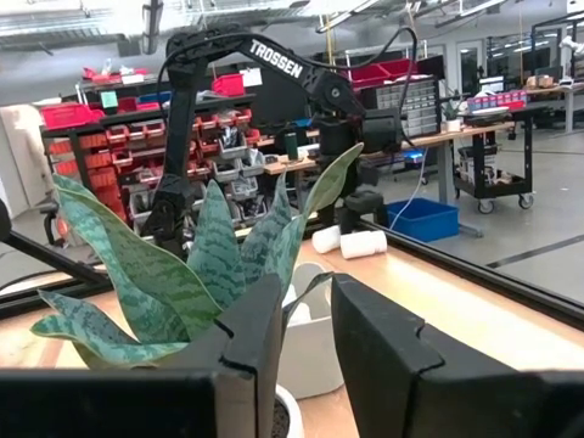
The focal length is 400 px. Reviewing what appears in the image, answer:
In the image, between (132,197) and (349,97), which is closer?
(349,97)

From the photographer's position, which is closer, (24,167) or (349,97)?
(349,97)

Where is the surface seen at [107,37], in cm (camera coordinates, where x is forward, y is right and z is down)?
(465.4, -227.1, -223.7)

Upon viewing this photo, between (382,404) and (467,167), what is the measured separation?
376.0cm

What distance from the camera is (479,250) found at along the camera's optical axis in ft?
8.685

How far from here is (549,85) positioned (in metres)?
4.927

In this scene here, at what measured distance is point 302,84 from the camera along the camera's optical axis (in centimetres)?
63.9

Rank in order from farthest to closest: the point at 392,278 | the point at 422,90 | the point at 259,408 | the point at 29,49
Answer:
the point at 29,49 → the point at 422,90 → the point at 392,278 → the point at 259,408

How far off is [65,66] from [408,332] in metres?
5.716

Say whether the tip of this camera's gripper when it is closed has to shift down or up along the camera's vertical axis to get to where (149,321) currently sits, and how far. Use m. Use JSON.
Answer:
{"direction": "down", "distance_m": 0.037}

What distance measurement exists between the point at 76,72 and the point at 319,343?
5485mm

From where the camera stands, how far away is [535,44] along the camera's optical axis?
490.2 centimetres

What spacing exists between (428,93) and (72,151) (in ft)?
7.939

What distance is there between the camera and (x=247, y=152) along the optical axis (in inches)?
92.89

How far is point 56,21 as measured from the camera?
4.209 meters

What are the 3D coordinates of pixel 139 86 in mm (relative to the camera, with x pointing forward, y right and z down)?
(3713, -1489, -1283)

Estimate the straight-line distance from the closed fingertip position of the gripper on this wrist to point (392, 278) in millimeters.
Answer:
498

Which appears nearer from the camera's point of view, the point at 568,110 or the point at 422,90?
the point at 422,90

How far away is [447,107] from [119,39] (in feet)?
12.997

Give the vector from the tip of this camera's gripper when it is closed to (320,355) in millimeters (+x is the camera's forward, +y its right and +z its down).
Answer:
(239, 22, 102)

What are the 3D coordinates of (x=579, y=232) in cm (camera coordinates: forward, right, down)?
(269.0, 188.1, 9.3)

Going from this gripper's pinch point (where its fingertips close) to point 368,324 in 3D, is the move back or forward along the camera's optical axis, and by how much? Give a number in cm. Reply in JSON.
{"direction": "back", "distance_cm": 3.3}

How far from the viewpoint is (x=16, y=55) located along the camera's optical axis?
4.460m

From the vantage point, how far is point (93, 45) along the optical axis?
15.215ft

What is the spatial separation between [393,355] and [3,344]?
26.18 inches

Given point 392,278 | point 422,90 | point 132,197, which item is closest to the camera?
point 392,278

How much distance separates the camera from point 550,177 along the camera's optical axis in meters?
4.049
